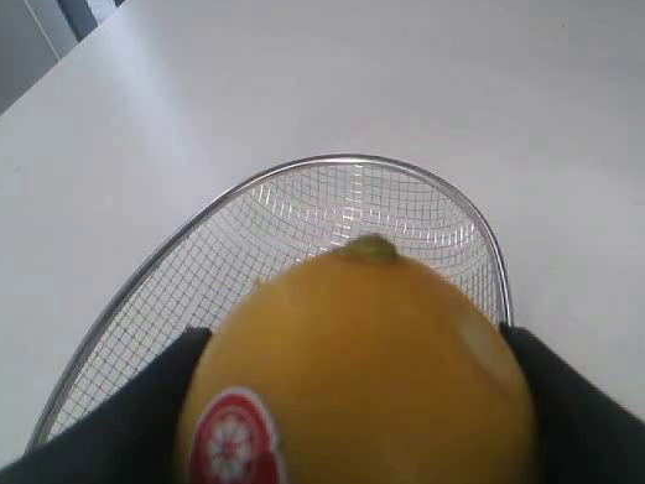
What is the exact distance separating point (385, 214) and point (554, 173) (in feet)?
0.473

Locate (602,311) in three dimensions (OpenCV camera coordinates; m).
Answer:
(0.168, 0.041, 0.364)

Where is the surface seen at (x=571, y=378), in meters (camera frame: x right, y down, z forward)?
(0.038, 0.021, 0.095)

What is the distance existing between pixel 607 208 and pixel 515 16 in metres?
0.259

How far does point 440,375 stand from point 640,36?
55.5cm

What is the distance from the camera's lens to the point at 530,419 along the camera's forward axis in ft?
0.301

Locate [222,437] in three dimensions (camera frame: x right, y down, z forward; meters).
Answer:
(-0.013, 0.025, 0.082)

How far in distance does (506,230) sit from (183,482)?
36.0 centimetres

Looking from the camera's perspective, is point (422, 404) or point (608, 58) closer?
point (422, 404)

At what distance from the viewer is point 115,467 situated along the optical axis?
0.074 meters

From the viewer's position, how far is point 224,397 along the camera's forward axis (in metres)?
0.085

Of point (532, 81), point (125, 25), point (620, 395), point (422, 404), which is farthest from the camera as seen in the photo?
point (125, 25)

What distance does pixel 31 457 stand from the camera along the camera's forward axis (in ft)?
0.255

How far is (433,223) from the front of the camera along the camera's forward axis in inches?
14.59

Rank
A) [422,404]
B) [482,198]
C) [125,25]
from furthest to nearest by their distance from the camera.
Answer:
[125,25] > [482,198] > [422,404]

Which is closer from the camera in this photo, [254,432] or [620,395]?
[254,432]

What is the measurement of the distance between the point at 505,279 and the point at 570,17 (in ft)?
1.199

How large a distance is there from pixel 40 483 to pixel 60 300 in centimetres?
40.6

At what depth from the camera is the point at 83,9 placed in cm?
115.0

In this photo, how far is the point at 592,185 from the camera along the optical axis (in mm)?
428

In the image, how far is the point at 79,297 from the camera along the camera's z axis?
44.4 centimetres

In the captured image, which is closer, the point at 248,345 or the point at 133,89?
the point at 248,345

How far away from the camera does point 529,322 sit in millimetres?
368
